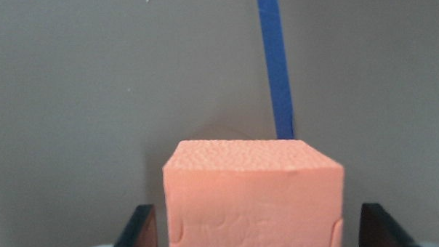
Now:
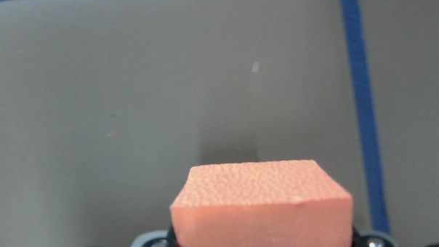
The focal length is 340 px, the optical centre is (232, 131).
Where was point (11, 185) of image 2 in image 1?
out of view
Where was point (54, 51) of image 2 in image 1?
out of view
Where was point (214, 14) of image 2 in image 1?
out of view
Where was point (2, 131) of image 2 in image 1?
out of view
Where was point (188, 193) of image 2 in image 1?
moved
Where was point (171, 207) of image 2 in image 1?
moved
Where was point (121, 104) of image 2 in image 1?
out of view
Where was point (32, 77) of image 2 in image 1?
out of view
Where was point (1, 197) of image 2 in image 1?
out of view
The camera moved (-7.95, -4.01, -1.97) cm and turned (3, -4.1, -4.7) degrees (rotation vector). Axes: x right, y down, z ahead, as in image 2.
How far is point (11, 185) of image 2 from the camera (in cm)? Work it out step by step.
Match in image 1: out of view, so can't triangulate
Depth ≈ 19.5 cm
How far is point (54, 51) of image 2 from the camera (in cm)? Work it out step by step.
Match in image 1: out of view, so can't triangulate
Depth ≈ 18.8 cm
